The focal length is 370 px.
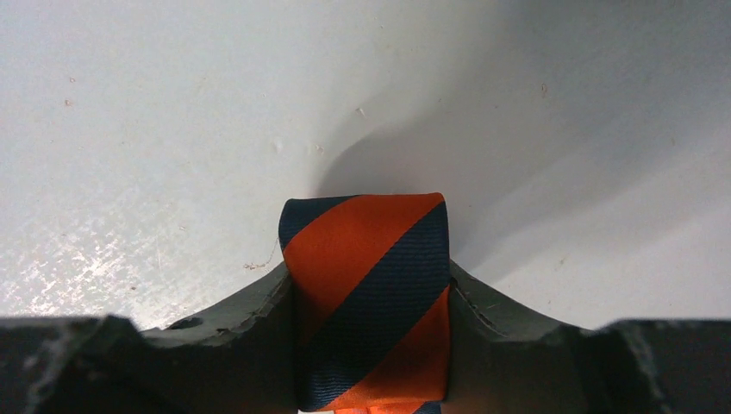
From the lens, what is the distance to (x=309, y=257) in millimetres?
106

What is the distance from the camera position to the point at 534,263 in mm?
156

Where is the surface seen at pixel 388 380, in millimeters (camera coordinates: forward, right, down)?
(103, 5, 48)

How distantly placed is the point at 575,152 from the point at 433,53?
6.5 cm

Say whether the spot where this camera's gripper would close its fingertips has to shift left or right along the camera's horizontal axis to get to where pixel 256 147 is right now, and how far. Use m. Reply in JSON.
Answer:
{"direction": "left", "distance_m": 0.040}

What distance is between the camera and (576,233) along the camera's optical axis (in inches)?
5.95

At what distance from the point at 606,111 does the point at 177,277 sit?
0.592 feet

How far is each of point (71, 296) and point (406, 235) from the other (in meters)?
0.151

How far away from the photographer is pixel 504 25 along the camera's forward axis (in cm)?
12.2

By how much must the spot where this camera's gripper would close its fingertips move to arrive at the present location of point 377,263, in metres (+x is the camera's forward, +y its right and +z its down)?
(-0.047, 0.003, -0.002)

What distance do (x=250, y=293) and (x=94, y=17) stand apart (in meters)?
0.105

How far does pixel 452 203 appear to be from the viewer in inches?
5.73

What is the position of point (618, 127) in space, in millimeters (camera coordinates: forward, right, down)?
(136, 92, -30)

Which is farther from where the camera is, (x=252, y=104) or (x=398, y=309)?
(x=252, y=104)

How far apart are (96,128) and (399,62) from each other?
111 mm

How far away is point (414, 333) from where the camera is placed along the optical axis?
101 mm

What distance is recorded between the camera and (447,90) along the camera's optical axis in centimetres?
13.0

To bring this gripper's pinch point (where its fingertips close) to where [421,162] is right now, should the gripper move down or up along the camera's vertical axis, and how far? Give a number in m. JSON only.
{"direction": "up", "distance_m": 0.035}

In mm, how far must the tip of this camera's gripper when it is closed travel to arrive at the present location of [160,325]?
100

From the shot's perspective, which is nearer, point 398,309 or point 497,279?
point 398,309

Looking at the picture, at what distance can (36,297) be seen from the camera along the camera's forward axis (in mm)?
158

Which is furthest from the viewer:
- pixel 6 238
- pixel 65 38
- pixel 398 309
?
pixel 6 238

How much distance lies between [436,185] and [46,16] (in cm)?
14.3

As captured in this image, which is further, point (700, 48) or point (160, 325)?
point (160, 325)

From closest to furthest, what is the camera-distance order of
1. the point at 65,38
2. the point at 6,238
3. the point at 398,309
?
the point at 398,309
the point at 65,38
the point at 6,238

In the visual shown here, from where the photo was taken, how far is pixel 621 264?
0.515ft

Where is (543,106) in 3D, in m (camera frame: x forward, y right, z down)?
(0.132, 0.063, -0.036)
